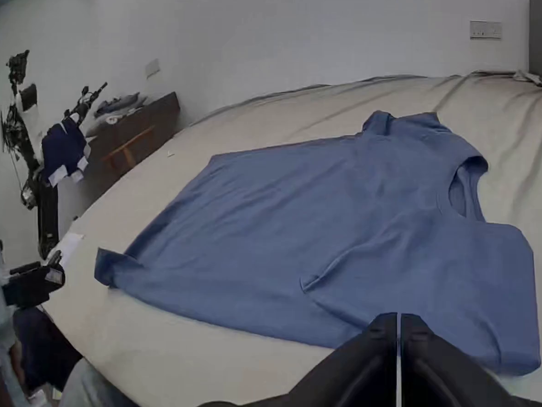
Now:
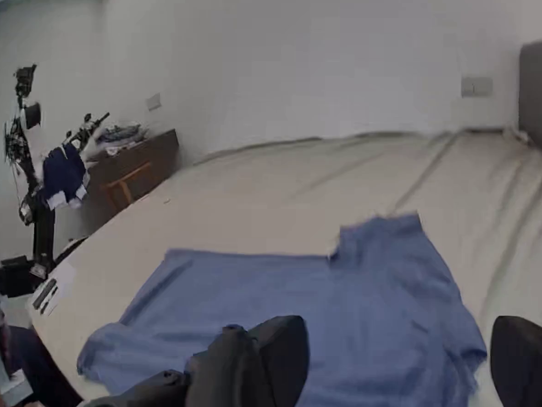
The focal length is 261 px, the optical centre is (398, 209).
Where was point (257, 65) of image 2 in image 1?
[258, 18]
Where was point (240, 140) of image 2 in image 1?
[244, 94]
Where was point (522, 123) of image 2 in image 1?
[533, 67]
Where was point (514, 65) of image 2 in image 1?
[523, 10]
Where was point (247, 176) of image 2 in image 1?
[253, 121]
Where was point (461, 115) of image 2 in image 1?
[470, 59]
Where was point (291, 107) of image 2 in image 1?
[295, 56]
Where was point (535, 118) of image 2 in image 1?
out of view
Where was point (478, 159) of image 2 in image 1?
[492, 95]
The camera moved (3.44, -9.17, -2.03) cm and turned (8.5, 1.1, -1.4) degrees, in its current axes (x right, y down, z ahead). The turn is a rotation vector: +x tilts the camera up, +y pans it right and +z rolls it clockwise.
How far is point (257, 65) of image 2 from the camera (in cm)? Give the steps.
Same point in image 1: (258, 18)
Lens distortion: too large to triangulate
Depth by eye ≈ 120.2 cm
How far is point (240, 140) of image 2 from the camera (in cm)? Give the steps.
Same point in image 1: (244, 94)
Lens distortion: too large to triangulate
Depth by eye ≈ 141.6 cm
